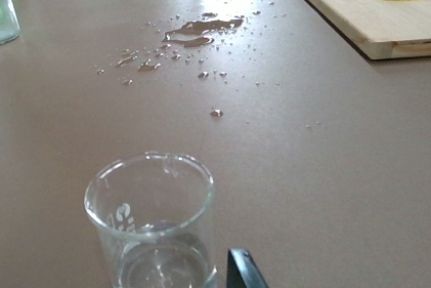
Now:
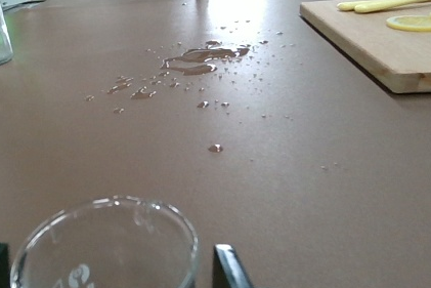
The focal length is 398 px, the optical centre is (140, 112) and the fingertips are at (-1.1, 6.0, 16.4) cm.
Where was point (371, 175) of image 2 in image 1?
[347, 132]
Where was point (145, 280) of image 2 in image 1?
[172, 212]
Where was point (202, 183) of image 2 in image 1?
[206, 143]
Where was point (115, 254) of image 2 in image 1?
[149, 195]
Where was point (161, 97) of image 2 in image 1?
[165, 69]
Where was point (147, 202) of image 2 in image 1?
[172, 155]
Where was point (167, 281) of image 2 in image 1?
[189, 211]
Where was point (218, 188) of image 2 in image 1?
[220, 146]
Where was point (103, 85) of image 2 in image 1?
[111, 59]
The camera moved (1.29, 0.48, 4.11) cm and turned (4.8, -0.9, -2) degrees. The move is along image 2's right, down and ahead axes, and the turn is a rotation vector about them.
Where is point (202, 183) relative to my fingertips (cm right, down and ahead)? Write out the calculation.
Same point in image 1: (206, 143)
Lens distortion: small
With the camera's turn undone = (206, 143) rotated by (-4.8, 0.9, 2) degrees = (211, 179)
Shift in x = 211 - 202 = 9 px, too small to triangulate
Estimated depth ≈ 23.1 cm
Right of the camera = (x - centre x) × depth / focal length = (202 - 140) × 23.1 / 398 = 3.6 cm
Down from the camera = (y - centre y) × depth / focal length = (183 - 112) × 23.1 / 398 = 4.1 cm
Offset = (right, down, depth) - fingertips = (3.6, 4.1, 23.1) - (-1.1, 6.0, 16.4) = (4.7, -1.9, 6.7) cm
If I closed now, would that point be between the fingertips? no
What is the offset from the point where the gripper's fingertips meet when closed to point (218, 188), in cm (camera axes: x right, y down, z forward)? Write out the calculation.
Same point in image 1: (220, 146)
Lens distortion: small
With the camera's turn undone = (220, 146) rotated by (-4.8, 0.9, 2) degrees = (226, 183)
Shift in x = 226 - 218 = 8 px, too small to triangulate
Estimated depth ≈ 22.5 cm
Right of the camera = (x - centre x) × depth / focal length = (218 - 140) × 22.5 / 398 = 4.4 cm
Down from the camera = (y - centre y) × depth / focal length = (188 - 112) × 22.5 / 398 = 4.3 cm
Offset = (right, down, depth) - fingertips = (4.4, 4.3, 22.5) - (-1.1, 6.0, 16.4) = (5.5, -1.7, 6.1) cm
If I closed now, would that point be between the fingertips? no
